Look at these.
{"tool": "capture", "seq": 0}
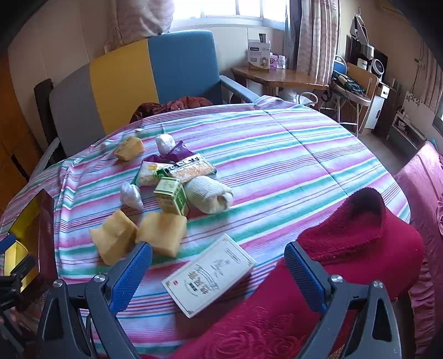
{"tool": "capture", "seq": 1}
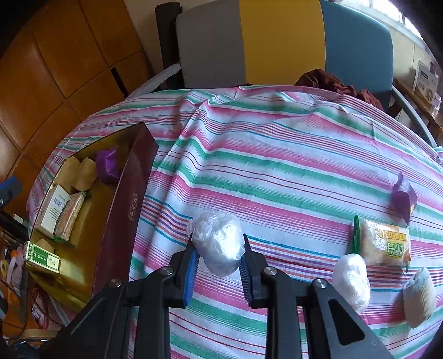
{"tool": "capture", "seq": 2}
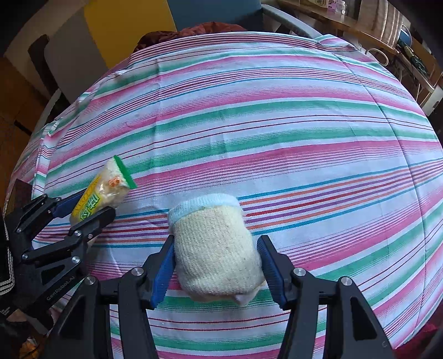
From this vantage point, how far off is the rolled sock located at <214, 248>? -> 9.8 cm from the camera.
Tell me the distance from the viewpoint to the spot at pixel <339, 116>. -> The depth is 14.9 cm.
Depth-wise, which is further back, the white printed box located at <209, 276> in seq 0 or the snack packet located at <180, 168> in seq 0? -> The snack packet is more distant.
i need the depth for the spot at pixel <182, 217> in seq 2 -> The depth is 10.6 cm.
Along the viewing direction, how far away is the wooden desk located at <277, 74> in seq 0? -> 86.2 cm, roughly.
